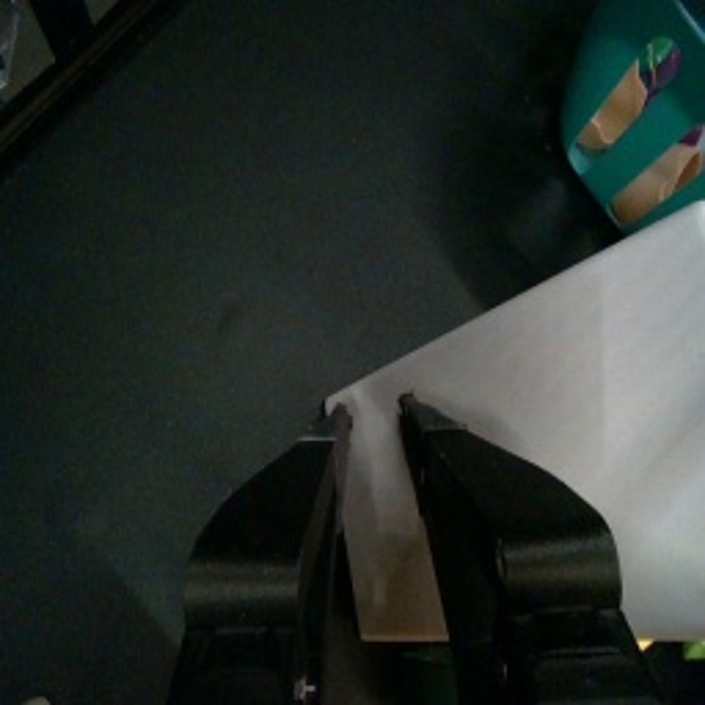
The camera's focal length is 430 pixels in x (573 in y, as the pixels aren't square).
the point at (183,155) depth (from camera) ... 0.191 meters.
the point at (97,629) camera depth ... 0.152 meters.
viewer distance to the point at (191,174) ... 0.190 meters.
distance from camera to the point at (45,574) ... 0.152 meters.
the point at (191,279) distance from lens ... 0.182 meters.
